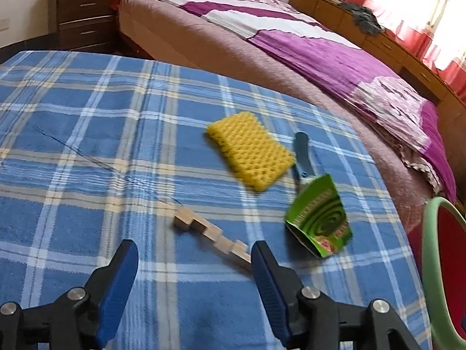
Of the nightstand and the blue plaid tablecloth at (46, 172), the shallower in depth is the blue plaid tablecloth.
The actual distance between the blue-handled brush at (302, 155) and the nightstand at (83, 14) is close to one hundred fifty-six centimetres.
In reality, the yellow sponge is eight centimetres wide.
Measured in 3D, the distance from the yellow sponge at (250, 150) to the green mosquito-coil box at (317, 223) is nine centimetres.
